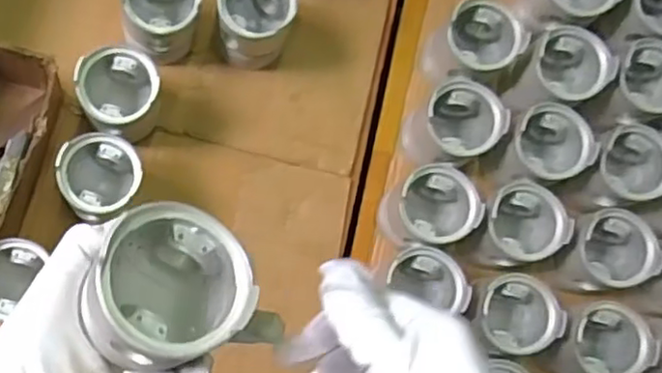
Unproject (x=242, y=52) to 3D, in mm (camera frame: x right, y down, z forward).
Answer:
(-107, -148, 767)

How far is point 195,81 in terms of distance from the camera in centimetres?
78.9

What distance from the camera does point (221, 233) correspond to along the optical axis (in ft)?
1.20

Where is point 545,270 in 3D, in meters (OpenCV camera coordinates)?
(0.231, 0.099, 0.802)

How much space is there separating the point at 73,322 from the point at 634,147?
2.150 ft

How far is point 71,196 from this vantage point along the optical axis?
0.64m

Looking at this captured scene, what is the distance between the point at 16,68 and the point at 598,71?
634 millimetres

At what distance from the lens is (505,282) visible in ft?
2.40

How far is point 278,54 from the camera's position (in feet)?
2.61

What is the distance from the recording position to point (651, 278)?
0.77 m

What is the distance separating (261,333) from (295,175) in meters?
0.37

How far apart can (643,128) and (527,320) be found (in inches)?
9.76

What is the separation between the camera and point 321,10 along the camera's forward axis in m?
0.85

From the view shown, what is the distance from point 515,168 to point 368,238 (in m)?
0.18

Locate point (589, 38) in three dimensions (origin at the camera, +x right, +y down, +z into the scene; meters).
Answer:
(0.272, -0.157, 0.831)

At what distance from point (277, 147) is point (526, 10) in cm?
33.1

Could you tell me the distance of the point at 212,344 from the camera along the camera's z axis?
13.34 inches

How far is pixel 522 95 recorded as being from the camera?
81.9 cm
